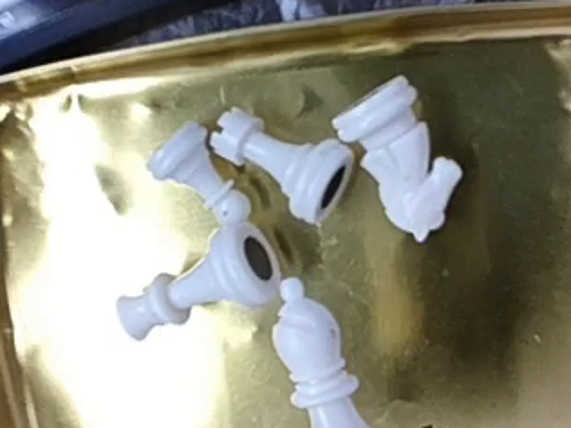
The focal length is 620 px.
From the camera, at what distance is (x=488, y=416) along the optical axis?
133mm

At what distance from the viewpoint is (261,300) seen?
130mm

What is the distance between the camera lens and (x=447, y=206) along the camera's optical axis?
128 millimetres

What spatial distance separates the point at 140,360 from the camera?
0.15m

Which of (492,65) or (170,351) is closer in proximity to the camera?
(492,65)

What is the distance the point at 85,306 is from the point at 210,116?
0.192 feet

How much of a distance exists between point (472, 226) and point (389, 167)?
0.078ft

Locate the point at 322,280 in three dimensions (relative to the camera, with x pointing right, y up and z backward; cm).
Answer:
(0.8, -1.5, -13.6)

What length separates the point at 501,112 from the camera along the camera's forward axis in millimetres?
123

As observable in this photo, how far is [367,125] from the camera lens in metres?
0.12

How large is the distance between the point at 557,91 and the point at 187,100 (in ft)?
0.27

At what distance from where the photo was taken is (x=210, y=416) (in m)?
0.15

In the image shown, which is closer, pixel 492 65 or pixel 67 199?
pixel 492 65

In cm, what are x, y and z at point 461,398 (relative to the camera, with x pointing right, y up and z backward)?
(3.9, -4.3, -13.4)

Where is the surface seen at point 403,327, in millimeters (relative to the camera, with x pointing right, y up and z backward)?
(26, -25, -134)

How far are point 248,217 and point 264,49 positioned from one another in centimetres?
3.7

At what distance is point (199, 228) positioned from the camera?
5.55 inches

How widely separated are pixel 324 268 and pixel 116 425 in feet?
0.24

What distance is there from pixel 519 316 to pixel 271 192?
61 mm

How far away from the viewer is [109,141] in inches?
5.66
